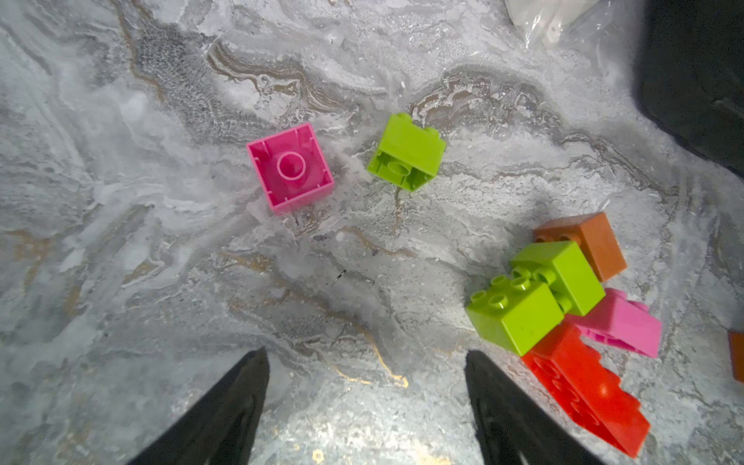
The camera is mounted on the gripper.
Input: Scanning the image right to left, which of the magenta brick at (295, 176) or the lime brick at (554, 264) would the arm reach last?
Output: the magenta brick
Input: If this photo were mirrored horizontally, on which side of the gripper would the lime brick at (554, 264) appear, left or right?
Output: left
